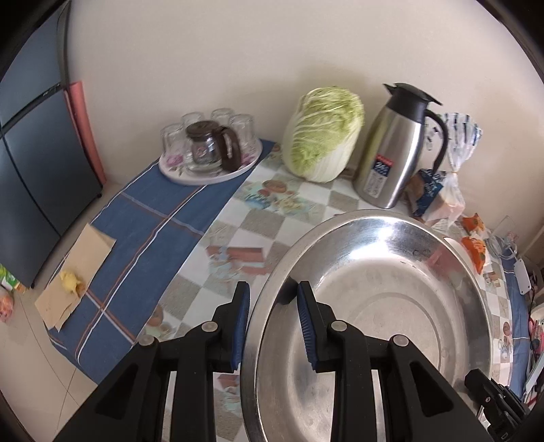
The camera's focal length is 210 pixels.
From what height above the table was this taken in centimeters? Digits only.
28

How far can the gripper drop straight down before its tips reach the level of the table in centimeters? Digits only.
16

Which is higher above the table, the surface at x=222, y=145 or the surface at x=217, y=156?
surface at x=222, y=145

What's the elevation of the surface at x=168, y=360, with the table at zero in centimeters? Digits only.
20

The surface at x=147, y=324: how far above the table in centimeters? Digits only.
0

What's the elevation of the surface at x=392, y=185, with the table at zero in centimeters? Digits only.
6

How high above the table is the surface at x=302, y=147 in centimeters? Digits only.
10

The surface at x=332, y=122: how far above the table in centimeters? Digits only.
16

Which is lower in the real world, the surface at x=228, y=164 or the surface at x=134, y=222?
surface at x=134, y=222

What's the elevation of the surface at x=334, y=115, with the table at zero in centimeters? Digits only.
17

